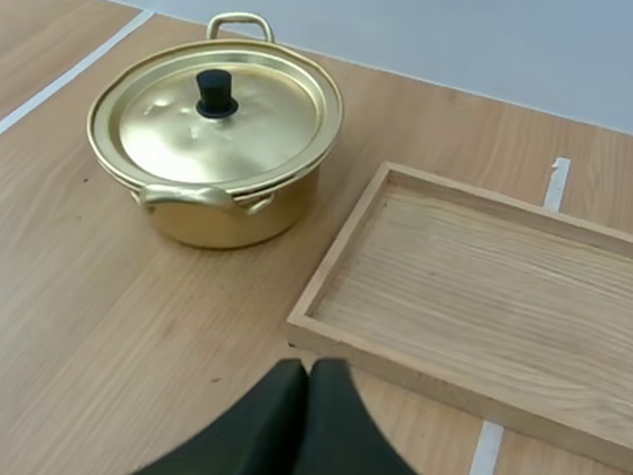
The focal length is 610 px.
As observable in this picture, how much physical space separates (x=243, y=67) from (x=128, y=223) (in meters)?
0.13

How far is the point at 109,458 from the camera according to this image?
33.2 centimetres

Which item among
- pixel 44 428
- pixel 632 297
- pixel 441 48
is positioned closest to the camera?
pixel 44 428

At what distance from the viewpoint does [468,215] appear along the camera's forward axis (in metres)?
0.43

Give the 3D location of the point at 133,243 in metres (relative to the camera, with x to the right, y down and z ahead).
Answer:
(-0.121, 0.004, 0.423)

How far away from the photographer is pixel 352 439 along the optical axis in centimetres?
8.3

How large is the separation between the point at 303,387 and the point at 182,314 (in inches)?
11.49

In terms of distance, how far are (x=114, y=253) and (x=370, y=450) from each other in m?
0.37

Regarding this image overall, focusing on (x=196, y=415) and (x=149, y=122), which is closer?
(x=196, y=415)

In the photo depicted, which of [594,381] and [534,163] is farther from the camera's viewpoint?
[534,163]

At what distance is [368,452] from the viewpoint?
79 millimetres

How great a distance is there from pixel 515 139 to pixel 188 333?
30.1cm

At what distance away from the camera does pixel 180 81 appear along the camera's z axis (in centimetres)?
42.1

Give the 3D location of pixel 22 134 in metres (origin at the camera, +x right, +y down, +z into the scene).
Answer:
(-0.224, -0.079, 0.491)

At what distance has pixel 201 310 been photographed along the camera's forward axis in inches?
15.34

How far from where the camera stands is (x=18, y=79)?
53.5 cm

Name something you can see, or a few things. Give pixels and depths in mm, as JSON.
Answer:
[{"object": "table", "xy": [32, 262], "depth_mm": 413}, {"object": "tray", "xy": [535, 310], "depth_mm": 378}]

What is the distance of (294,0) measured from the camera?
588 millimetres
